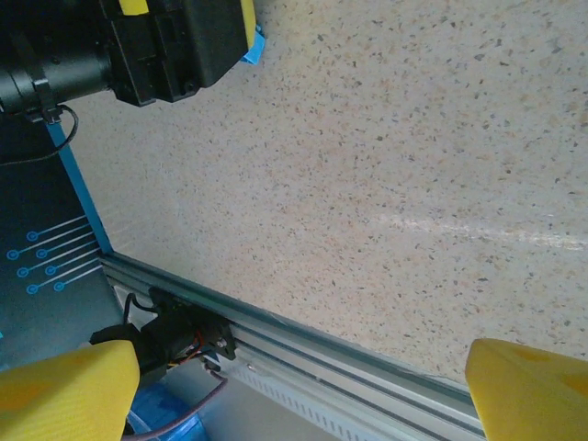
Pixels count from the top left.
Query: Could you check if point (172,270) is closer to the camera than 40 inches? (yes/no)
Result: Yes.
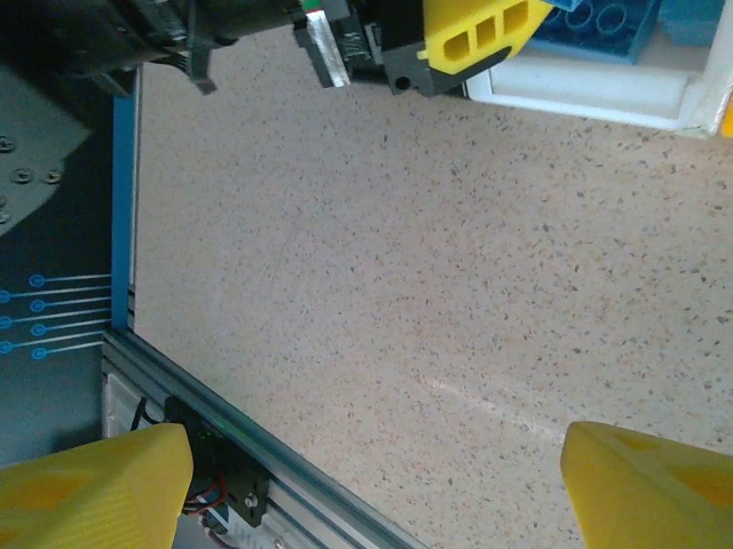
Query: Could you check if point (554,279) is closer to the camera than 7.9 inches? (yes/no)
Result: No.
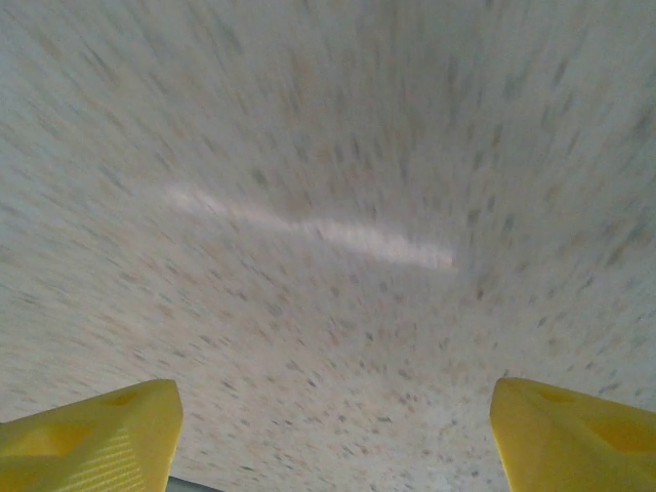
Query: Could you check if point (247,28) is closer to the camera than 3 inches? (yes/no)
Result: No.
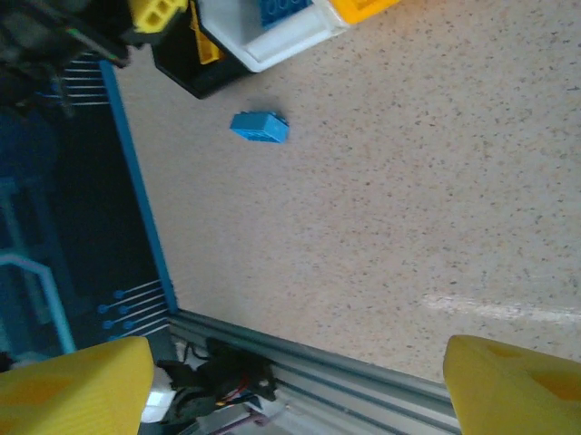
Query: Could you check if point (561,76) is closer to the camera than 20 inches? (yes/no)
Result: Yes.
